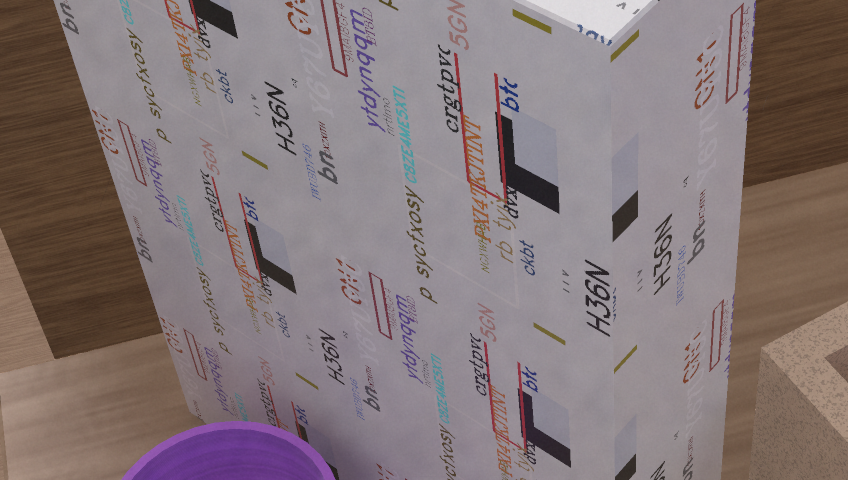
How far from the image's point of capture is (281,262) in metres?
0.490

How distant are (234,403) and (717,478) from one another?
17.6cm

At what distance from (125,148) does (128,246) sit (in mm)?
356

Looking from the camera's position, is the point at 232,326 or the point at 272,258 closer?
the point at 272,258

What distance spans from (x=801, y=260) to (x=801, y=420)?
18.6cm

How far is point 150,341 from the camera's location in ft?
2.149

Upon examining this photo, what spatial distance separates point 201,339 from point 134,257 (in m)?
0.307

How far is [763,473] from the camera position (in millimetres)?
516

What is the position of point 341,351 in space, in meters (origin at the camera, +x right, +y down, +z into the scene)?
(-0.024, 0.033, 0.501)

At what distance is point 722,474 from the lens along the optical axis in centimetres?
59.2

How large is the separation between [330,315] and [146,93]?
82 millimetres

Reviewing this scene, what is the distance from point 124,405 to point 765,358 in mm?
262

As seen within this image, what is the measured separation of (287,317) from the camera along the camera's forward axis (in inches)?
20.17

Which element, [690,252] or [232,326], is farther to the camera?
[232,326]

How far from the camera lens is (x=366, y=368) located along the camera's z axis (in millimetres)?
497

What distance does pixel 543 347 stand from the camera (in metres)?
0.417

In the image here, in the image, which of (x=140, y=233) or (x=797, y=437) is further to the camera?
(x=140, y=233)

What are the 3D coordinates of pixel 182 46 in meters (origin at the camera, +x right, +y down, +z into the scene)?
(-0.063, -0.051, 0.445)

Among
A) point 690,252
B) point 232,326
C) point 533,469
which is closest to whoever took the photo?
point 690,252

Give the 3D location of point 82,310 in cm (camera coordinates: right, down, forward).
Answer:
(-17.9, 3.7, 88.9)

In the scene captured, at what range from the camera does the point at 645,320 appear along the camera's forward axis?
0.403 m

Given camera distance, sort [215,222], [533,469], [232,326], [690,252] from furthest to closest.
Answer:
[232,326] > [215,222] > [533,469] > [690,252]

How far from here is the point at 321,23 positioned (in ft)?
1.281
